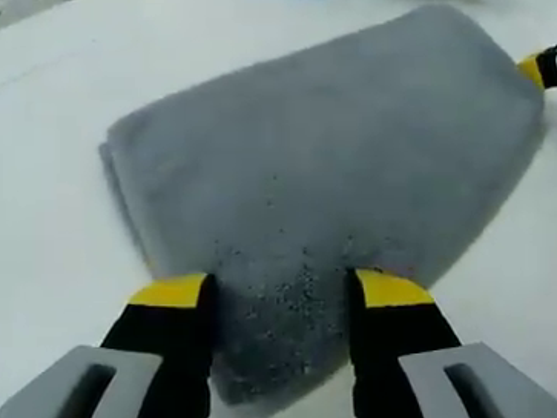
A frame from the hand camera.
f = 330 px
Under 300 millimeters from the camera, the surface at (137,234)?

Yes.

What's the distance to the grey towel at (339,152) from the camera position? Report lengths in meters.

0.142 meters.

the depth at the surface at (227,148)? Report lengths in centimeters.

15.1 centimeters.

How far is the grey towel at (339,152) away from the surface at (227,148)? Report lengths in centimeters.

5.2 centimeters.

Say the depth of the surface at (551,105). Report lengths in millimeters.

212 millimeters.

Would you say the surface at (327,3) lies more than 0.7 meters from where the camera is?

No.

